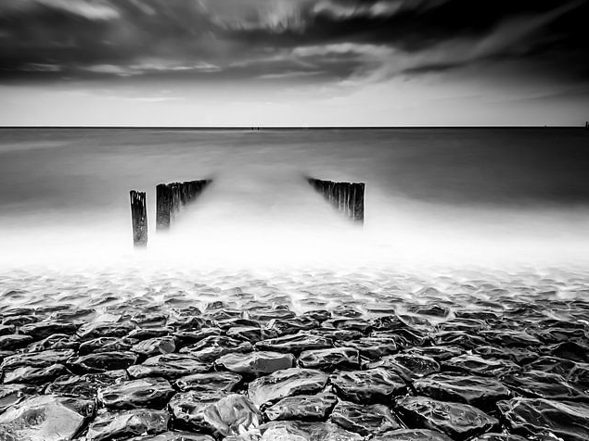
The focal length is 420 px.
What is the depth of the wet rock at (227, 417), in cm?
243.4
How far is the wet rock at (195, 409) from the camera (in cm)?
250.2
